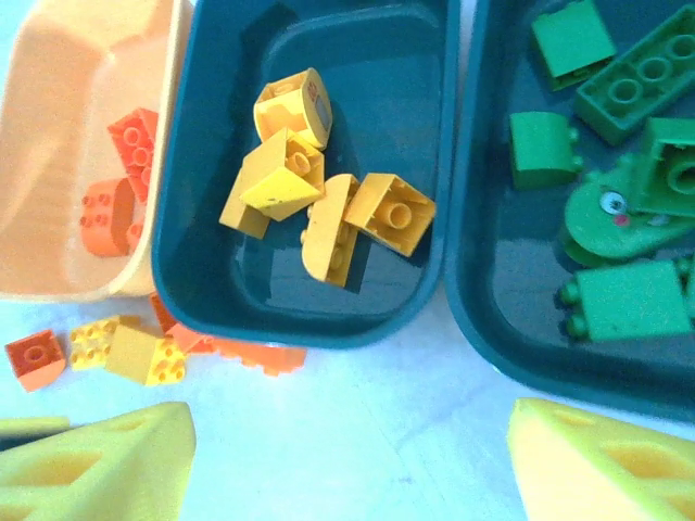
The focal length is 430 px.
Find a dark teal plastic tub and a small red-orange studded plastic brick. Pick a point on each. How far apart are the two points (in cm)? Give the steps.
Dark teal plastic tub: pixel (384, 56), depth ~ 28.5 cm
Small red-orange studded plastic brick: pixel (37, 358), depth ~ 32.6 cm
Difference in the image plane ~ 33.9 cm
Depth difference = 32.6 - 28.5 = 4.1 cm
Total distance = sqrt(difference in the image plane**2 + depth difference**2) = sqrt(33.9**2 + 4.1**2) = 34.1 cm
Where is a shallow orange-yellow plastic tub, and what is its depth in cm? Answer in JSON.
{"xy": [92, 60], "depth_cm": 36.7}
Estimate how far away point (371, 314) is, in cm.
25.5
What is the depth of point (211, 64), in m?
0.275
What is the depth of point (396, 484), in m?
0.236
